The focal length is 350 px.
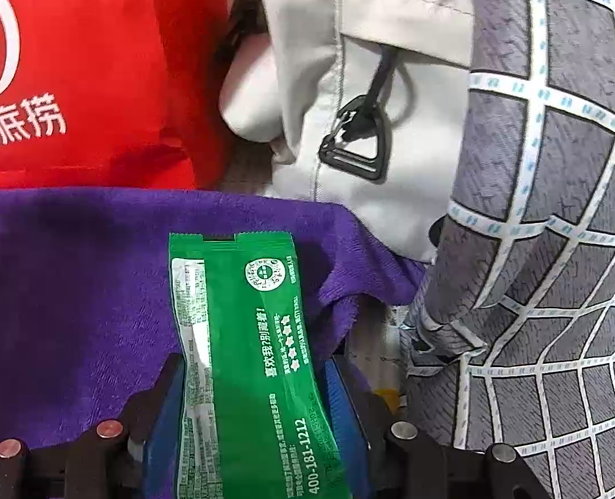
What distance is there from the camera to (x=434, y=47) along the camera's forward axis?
0.117 metres

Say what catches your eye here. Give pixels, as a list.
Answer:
- grey checked cushion (590, 229)

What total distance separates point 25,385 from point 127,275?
0.091 metres

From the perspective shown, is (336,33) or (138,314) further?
(138,314)

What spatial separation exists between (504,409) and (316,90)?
17.8 cm

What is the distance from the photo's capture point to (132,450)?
0.059m

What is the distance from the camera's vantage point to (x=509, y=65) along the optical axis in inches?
2.96

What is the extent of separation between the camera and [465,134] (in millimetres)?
101

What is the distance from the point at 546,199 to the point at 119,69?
177mm

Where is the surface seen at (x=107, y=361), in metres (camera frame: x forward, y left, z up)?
(0.152, 0.102, -0.057)

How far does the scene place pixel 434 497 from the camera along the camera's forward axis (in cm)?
5.3

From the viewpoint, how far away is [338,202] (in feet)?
0.576

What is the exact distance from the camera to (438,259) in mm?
125

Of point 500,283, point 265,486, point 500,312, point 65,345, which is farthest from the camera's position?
point 65,345

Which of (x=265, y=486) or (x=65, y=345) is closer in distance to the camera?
(x=265, y=486)

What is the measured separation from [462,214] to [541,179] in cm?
2.9

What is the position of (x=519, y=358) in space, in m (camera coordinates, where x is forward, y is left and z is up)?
(0.148, -0.110, -0.052)

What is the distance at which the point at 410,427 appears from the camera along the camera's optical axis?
7.4 cm
